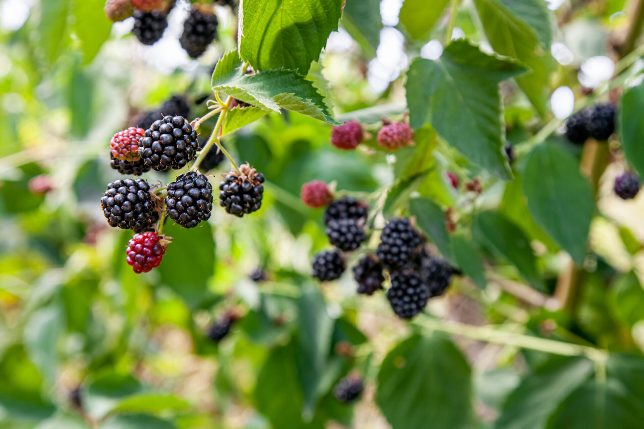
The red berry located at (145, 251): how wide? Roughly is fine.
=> 14 millimetres
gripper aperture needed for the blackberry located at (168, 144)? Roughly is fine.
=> 20 millimetres
